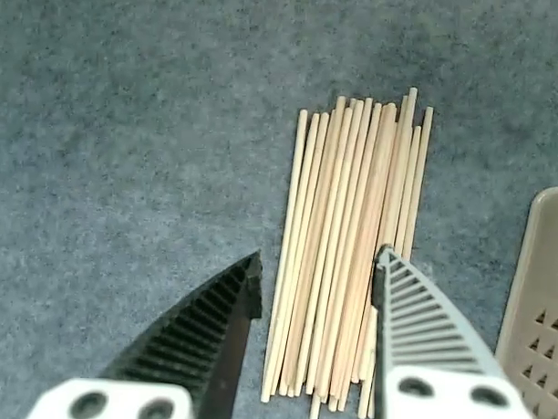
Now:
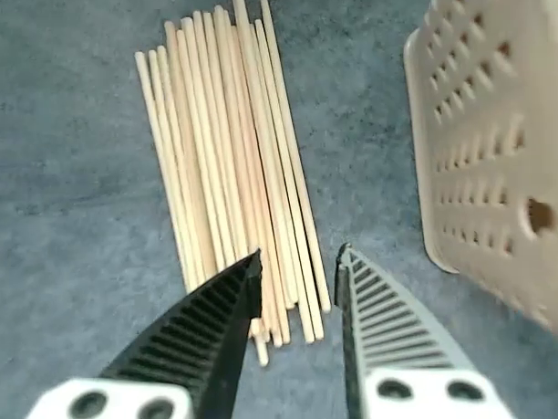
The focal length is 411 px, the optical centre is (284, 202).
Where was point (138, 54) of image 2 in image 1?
[303, 111]
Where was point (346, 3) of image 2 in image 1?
[497, 142]
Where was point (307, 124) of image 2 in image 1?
[427, 229]
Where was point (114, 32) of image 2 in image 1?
[289, 86]
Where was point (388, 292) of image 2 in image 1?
on the gripper
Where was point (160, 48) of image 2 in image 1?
[325, 115]
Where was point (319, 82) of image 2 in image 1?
[450, 199]
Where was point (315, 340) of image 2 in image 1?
[365, 418]
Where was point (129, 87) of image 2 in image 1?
[285, 136]
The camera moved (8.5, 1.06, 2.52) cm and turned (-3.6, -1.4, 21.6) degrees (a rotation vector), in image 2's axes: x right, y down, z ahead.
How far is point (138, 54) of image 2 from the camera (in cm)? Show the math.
Match in image 1: (303, 111)
Lens distortion: small
Corrected for the turn = (303, 111) rotated by (3.6, 1.4, -21.6) degrees = (273, 82)
Disparity in x = 273 - 138 = 135 px
Pixels from centre = 273 - 284 = -11 px
Depth = (focal length * move right - pixels from centre * move ahead) / disparity = (411 * 8.5 - (-11) * 2.52) / 135 = (3493.5 - (-27.72)) / 135 = 3521.22 / 135 = 26.1 cm
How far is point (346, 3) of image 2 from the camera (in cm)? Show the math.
Match in image 1: (497, 142)
Lens distortion: small
Corrected for the turn = (497, 142) rotated by (3.6, 1.4, -21.6) degrees = (470, 36)
Disparity in x = 470 - 346 = 124 px
Pixels from centre = 470 - 284 = 186 px
Depth = (focal length * move right - pixels from centre * move ahead) / disparity = (411 * 8.5 - 186 * 2.52) / 124 = (3493.5 - 468.72) / 124 = 3024.78 / 124 = 24.4 cm
